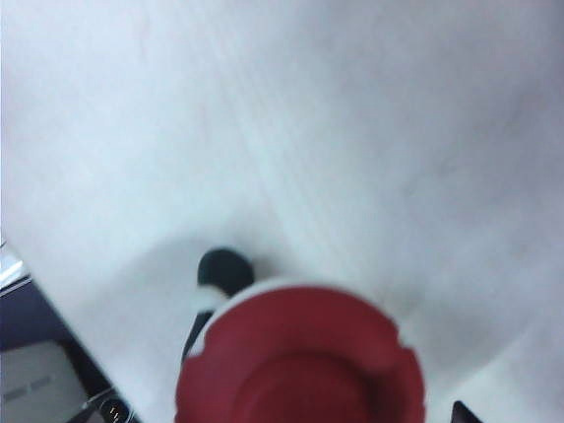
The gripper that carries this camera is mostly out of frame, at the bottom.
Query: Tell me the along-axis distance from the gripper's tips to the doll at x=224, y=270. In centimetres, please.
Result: 6.9
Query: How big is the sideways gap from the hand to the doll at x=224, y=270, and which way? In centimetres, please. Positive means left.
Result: 2.7
